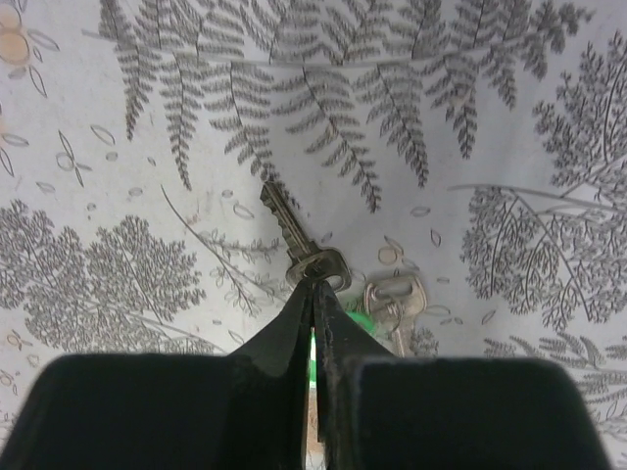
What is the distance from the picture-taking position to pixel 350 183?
0.463 feet

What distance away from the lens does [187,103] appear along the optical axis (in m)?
0.136

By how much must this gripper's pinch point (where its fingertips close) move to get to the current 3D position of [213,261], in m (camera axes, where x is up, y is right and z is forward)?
(0.009, -0.042, 0.009)

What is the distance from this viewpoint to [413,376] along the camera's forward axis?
1.30 inches

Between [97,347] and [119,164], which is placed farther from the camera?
[97,347]

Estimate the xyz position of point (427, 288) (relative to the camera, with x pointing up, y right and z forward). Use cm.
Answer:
(-2.0, 4.4, 15.3)

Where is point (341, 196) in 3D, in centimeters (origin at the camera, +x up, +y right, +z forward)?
(1.6, 0.9, 14.3)

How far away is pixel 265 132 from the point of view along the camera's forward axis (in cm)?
13.7

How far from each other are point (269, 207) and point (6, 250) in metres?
0.121

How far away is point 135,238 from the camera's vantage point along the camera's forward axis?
0.518 feet

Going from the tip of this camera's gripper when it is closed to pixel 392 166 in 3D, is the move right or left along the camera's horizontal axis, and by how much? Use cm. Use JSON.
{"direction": "right", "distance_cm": 2.8}

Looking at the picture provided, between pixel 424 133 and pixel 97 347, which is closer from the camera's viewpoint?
pixel 424 133

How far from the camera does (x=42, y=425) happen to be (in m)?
0.031

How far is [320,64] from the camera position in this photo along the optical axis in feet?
0.418

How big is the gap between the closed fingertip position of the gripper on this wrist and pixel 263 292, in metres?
0.025

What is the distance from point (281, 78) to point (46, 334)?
163mm

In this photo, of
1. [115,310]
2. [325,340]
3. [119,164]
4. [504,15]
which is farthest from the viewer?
[115,310]

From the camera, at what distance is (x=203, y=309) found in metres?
0.167

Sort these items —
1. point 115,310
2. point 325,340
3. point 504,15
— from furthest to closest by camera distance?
point 115,310, point 504,15, point 325,340

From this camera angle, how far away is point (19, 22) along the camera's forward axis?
13.2cm

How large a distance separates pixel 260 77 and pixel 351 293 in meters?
0.088

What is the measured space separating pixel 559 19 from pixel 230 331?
0.166 meters

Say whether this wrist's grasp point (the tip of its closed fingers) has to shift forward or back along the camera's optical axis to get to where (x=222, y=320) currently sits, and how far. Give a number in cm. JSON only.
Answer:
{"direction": "forward", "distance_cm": 1.9}

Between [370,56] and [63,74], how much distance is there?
110mm

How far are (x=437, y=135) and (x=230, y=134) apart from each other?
0.073 meters

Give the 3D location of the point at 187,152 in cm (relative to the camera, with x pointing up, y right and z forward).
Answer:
(3.2, -4.8, 14.2)

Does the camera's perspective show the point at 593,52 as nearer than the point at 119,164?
Yes
